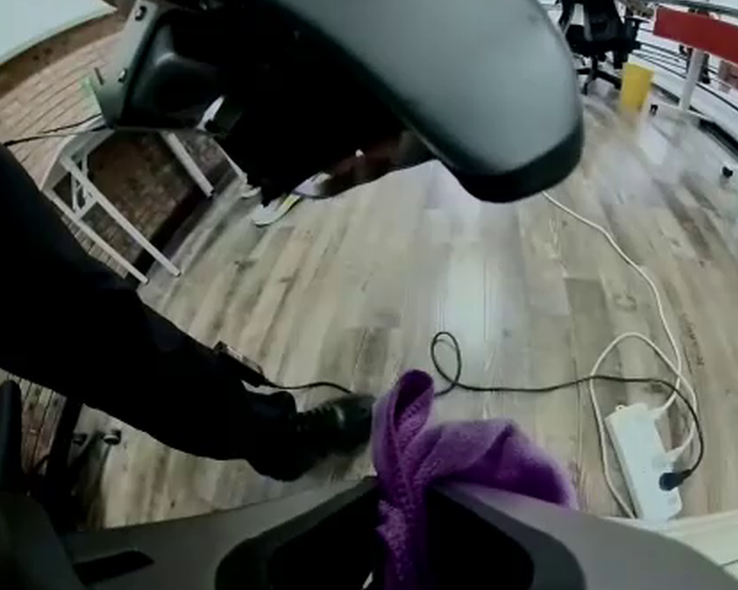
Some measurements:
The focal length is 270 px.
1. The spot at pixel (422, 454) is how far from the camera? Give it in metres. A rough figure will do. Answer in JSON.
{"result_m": 0.09}
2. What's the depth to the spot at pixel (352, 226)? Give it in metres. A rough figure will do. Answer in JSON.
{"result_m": 0.95}
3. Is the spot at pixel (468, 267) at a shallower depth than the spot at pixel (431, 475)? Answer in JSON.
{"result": false}
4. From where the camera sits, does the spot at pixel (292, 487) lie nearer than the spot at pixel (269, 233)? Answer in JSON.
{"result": true}
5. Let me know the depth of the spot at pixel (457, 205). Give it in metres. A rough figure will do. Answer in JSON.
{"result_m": 0.87}
